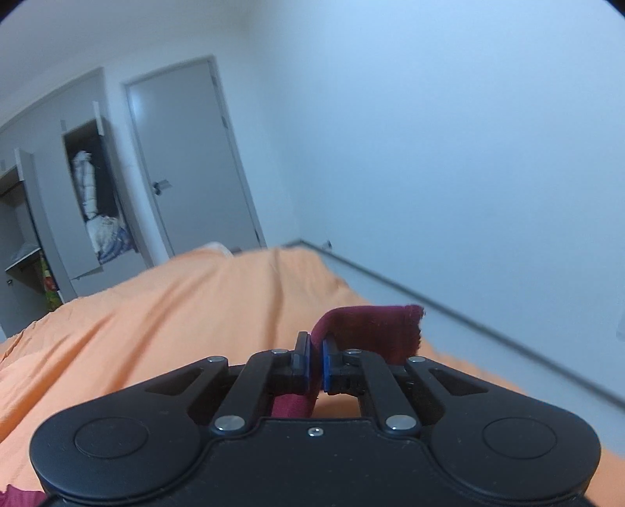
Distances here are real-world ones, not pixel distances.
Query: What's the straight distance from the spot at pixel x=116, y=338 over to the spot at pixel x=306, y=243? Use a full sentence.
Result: Going straight from the spot at pixel x=116, y=338 to the spot at pixel x=306, y=243 covers 2.34 m.
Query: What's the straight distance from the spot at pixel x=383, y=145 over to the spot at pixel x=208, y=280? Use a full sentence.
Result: Going straight from the spot at pixel x=383, y=145 to the spot at pixel x=208, y=280 covers 1.12 m.
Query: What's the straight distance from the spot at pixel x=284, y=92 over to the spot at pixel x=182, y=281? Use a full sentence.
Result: Going straight from the spot at pixel x=284, y=92 to the spot at pixel x=182, y=281 covers 1.93 m.
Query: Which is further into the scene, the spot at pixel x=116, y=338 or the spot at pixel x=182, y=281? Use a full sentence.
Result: When the spot at pixel x=116, y=338 and the spot at pixel x=182, y=281 are compared by camera distance, the farther is the spot at pixel x=182, y=281.
